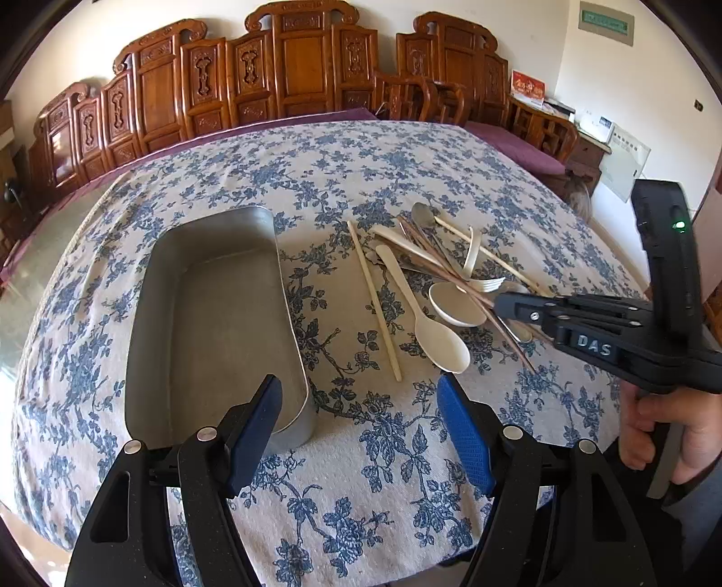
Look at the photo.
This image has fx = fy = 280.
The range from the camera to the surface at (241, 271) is 26 centimeters.
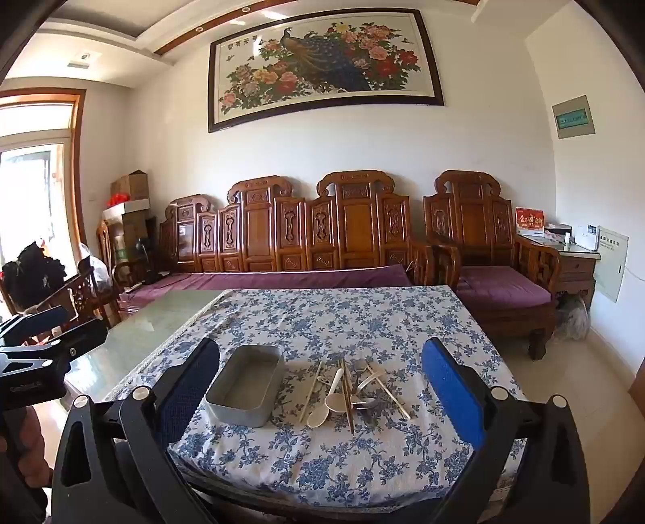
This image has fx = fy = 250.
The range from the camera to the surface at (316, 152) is 160 centimeters.
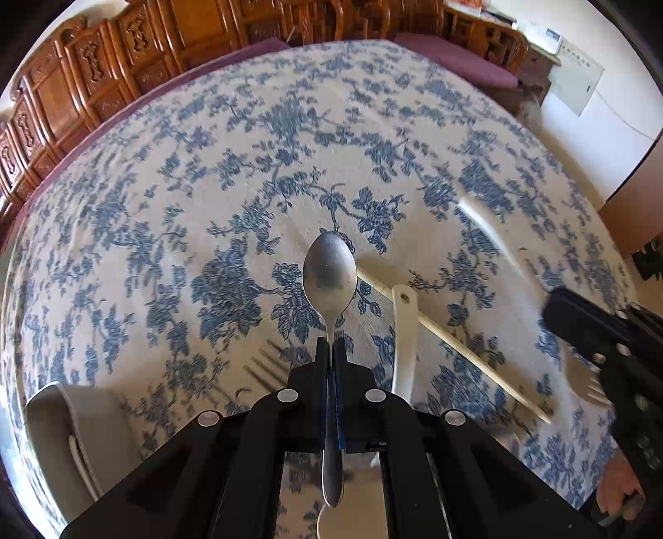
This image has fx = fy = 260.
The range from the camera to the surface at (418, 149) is 21 centimeters.
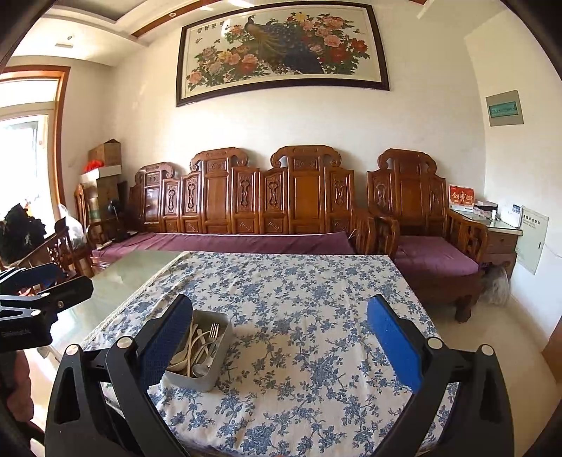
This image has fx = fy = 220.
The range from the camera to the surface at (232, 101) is 149 centimeters.
